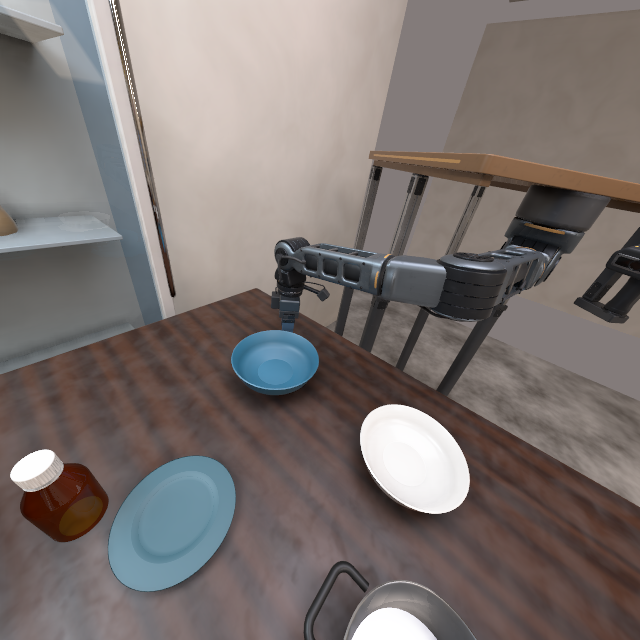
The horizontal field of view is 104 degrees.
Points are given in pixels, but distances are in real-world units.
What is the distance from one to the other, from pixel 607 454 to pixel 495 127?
3977 millimetres

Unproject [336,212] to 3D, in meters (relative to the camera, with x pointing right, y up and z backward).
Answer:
(0.116, 0.756, -1.746)

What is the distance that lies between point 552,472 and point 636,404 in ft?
9.465

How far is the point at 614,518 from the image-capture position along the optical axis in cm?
42.2

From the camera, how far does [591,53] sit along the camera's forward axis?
107.98 inches

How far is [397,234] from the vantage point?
80.1 centimetres

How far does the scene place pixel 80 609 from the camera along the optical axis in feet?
0.868

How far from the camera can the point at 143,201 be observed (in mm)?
614

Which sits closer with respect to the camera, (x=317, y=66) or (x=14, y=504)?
(x=14, y=504)

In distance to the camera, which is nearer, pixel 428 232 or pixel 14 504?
pixel 14 504

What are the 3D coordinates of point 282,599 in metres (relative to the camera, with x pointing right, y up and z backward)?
(-0.044, -0.328, -0.291)

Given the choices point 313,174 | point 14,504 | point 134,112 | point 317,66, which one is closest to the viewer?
point 14,504

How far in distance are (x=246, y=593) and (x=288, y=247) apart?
539 mm

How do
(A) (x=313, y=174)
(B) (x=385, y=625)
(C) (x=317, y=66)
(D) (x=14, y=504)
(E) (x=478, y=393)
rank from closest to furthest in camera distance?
(B) (x=385, y=625)
(D) (x=14, y=504)
(C) (x=317, y=66)
(A) (x=313, y=174)
(E) (x=478, y=393)

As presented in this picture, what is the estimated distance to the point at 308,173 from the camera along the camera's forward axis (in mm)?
1380

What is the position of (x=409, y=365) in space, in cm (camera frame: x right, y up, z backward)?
(77.3, -39.3, -214.5)

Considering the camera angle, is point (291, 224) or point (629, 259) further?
point (291, 224)

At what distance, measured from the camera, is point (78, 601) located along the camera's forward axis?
26.9cm

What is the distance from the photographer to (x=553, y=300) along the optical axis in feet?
12.107

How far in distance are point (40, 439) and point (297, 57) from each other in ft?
4.889

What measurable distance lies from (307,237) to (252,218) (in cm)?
46.9

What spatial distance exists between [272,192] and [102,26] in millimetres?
818

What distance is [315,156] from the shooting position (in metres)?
1.365
